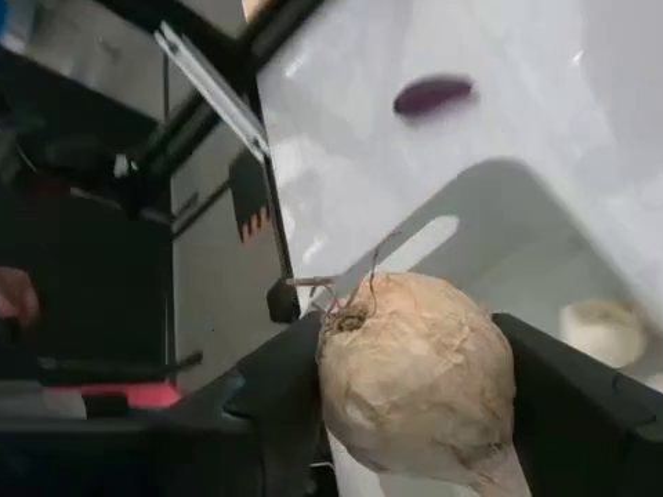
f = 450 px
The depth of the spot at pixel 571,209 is 231 mm.
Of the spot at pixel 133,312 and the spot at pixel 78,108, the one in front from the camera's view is the spot at pixel 133,312.
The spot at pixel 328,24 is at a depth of 447 mm.
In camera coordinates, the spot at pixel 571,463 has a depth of 68 mm.
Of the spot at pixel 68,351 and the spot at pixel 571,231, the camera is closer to the spot at pixel 571,231.
